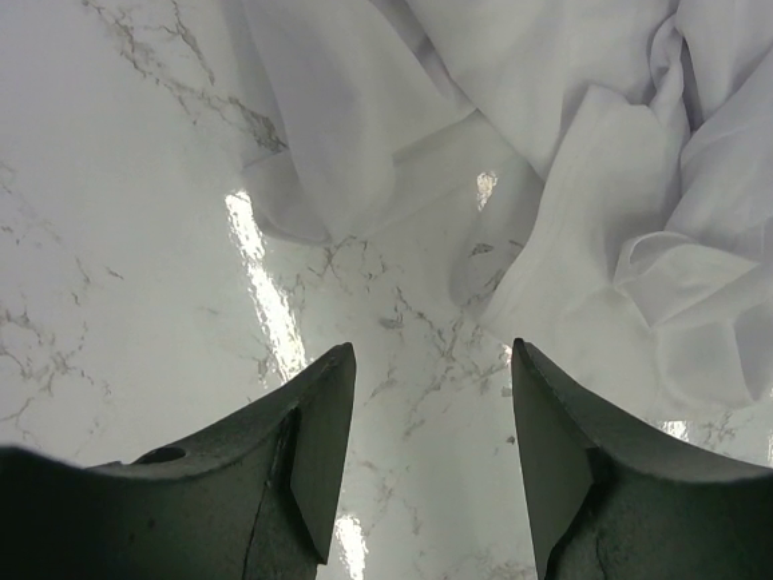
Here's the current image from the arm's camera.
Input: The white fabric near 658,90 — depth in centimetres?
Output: 28.2 cm
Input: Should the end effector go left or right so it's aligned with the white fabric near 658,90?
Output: right
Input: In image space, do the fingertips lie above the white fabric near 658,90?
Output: no
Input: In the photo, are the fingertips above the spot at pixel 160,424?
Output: yes
